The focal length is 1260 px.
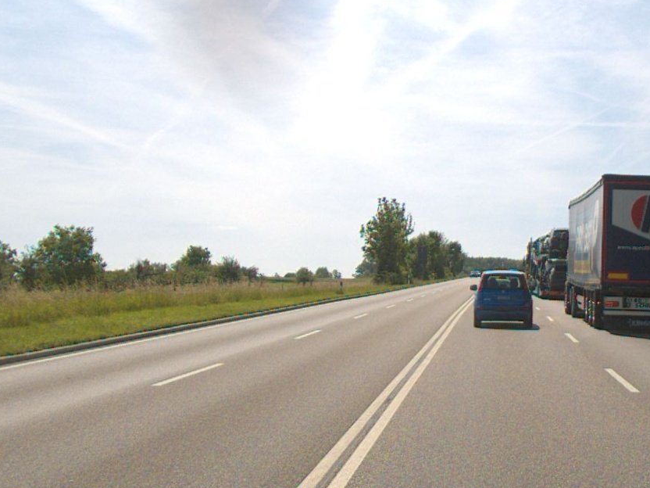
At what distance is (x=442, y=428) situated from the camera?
40.4 ft

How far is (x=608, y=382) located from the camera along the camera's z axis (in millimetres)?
17783

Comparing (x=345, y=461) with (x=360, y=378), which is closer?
(x=345, y=461)

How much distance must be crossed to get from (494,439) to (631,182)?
2137 centimetres

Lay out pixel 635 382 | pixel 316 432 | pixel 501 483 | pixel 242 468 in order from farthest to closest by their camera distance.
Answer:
pixel 635 382, pixel 316 432, pixel 242 468, pixel 501 483

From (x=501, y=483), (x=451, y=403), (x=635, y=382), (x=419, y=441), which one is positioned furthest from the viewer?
(x=635, y=382)

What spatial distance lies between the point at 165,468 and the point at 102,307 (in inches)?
927

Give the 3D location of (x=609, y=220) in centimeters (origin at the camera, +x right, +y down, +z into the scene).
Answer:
(727, -57, 3178)

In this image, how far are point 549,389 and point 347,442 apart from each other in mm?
5843

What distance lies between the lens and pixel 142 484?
9282mm

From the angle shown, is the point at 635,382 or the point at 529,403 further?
the point at 635,382

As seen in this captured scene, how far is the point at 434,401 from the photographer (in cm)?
1495

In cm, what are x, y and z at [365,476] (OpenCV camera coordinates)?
(30, 166, 946)

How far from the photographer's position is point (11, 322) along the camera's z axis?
88.5 feet

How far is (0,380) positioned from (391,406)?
644 cm

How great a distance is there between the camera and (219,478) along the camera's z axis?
9.62m

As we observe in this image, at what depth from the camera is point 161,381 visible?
18.0 metres

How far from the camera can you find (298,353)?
23984 millimetres

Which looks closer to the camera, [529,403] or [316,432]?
[316,432]

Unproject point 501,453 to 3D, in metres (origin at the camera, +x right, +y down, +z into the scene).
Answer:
(1.51, 1.70, 10.67)

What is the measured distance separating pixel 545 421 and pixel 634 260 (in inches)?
784

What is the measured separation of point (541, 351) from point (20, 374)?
10.3 m

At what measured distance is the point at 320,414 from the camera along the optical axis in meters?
13.8
